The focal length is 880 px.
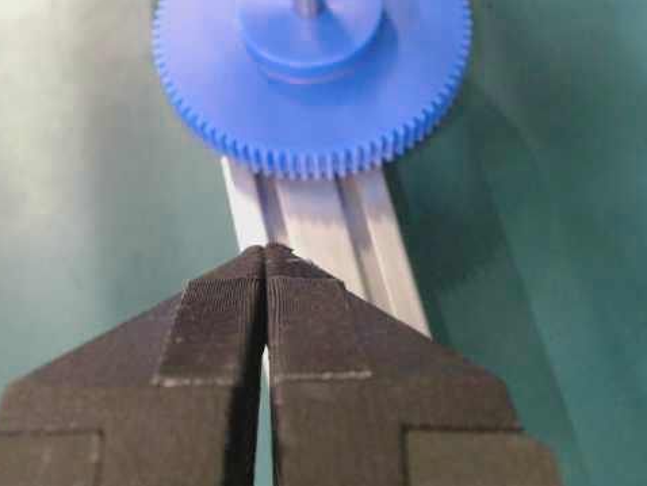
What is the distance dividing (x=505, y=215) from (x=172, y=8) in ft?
0.505

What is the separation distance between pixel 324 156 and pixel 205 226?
0.070 meters

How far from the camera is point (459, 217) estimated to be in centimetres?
35.4

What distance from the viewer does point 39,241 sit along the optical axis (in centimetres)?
35.7

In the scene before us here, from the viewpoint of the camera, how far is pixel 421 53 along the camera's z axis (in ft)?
1.072

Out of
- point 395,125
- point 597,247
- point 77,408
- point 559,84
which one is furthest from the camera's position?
point 559,84

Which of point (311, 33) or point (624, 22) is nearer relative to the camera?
point (311, 33)

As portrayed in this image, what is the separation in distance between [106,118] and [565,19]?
0.206 m

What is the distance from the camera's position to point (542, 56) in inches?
15.15

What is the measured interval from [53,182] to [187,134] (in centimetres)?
6.0

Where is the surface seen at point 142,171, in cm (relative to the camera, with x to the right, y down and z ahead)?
(-7.6, -3.0, 36.9)

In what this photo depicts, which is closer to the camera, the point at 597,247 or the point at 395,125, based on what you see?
the point at 395,125

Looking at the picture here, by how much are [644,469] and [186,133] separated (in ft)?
0.729

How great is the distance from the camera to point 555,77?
380 mm

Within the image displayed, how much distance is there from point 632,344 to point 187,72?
0.193m

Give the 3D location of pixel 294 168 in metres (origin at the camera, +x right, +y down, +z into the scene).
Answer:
(-0.011, -0.027, 0.317)

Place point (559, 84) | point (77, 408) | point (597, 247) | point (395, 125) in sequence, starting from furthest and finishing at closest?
point (559, 84) > point (597, 247) > point (395, 125) > point (77, 408)

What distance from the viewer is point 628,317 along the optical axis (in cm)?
33.4

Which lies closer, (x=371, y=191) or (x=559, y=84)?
(x=371, y=191)

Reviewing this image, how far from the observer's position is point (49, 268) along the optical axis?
1.155 ft

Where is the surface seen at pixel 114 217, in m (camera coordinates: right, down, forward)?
(-0.086, -0.011, 0.360)

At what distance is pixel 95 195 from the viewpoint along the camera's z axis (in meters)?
0.365

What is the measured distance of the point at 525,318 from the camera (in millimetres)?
335
